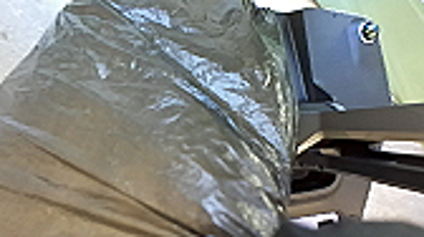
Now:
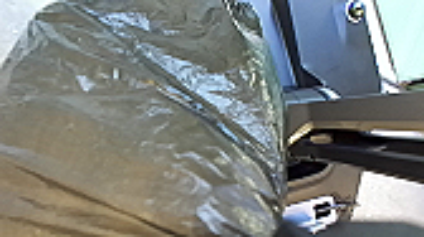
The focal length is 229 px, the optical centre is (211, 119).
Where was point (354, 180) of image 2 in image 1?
[360, 199]
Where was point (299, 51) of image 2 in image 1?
[311, 67]
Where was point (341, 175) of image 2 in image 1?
[348, 191]
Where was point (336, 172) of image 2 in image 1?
[343, 187]
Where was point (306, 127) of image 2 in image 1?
[315, 137]
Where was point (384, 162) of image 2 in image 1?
[394, 174]
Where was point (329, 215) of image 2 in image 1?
hidden
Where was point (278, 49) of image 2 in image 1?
[291, 63]
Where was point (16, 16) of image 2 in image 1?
[43, 14]
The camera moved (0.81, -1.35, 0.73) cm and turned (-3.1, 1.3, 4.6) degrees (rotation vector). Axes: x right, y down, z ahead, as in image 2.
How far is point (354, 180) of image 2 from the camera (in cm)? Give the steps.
In image 1: (360, 199)
Lens distortion: small
Without the rotation = (360, 199) rotated by (3.1, -1.3, -4.6) degrees = (356, 173)
Shift in y = 173 − 180 = -7 px, too small to triangulate
Estimated depth ≈ 50.8 cm
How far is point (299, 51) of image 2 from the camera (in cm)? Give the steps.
In image 1: (311, 67)
Lens distortion: small
Without the rotation = (311, 67) rotated by (3.1, -1.3, -4.6) degrees = (301, 47)
Shift in y = 47 − 51 = -4 px, too small to triangulate
Estimated depth ≈ 51.3 cm
